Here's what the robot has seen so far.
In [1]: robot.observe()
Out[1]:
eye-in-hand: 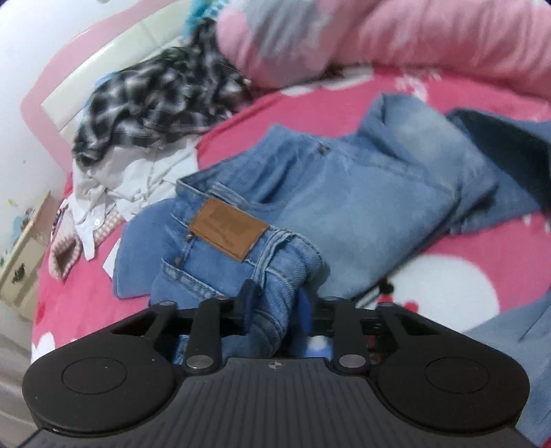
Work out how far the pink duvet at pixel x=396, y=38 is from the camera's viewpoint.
282 millimeters, roughly.
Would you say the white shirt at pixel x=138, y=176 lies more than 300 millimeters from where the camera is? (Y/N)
Y
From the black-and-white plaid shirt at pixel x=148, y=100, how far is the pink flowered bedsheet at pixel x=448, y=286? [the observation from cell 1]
Best guess: 525 millimeters.
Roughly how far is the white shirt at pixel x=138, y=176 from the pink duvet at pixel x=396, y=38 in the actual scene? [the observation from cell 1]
Approximately 497 millimeters.
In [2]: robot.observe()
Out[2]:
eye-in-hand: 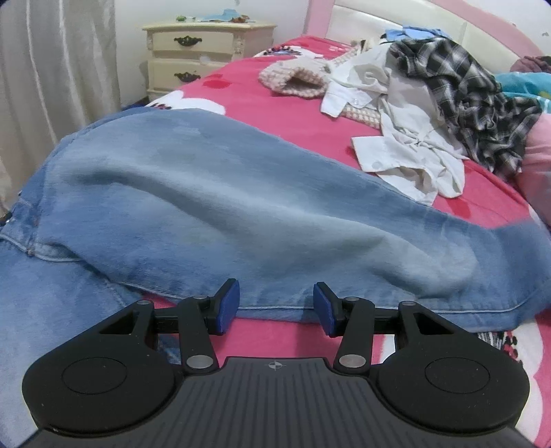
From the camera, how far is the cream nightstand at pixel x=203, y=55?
Approximately 941 millimeters.
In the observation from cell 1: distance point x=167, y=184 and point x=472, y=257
My estimate is 415 millimeters.
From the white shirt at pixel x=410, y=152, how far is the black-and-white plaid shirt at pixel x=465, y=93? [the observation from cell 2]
About 244 millimeters.
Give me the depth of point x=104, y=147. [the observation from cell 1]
Estimated at 386 millimeters.
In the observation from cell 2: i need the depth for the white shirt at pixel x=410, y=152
I'd say 303 millimeters.
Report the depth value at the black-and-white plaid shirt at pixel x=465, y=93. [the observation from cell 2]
I'd estimate 346 millimeters.
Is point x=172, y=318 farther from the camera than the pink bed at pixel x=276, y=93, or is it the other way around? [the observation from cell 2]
The pink bed at pixel x=276, y=93, by depth.
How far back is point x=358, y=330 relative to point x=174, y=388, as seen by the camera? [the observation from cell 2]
Approximately 28 millimeters.
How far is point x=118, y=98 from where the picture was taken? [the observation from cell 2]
I'd say 977 millimeters.
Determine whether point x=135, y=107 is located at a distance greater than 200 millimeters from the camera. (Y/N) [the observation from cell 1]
Y
